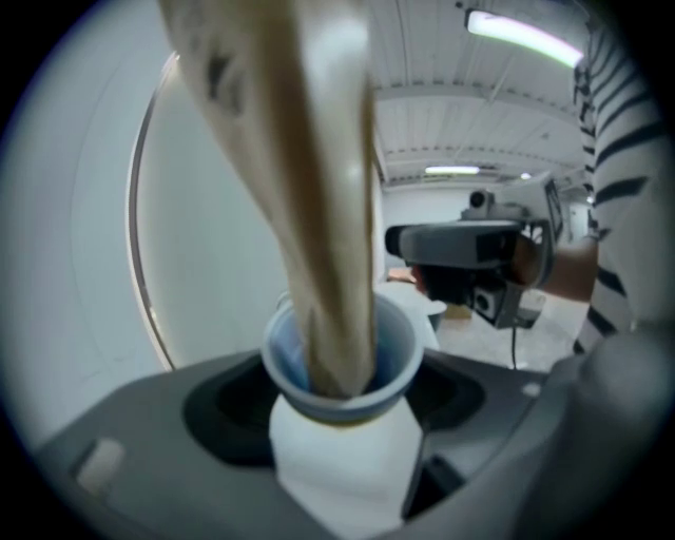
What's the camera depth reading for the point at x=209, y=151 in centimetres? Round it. 35 centimetres
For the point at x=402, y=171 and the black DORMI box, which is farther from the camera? I don't see the black DORMI box anywhere in the frame.
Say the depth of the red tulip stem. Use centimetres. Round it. I can't find the red tulip stem in this picture.
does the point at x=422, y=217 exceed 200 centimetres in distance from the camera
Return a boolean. true
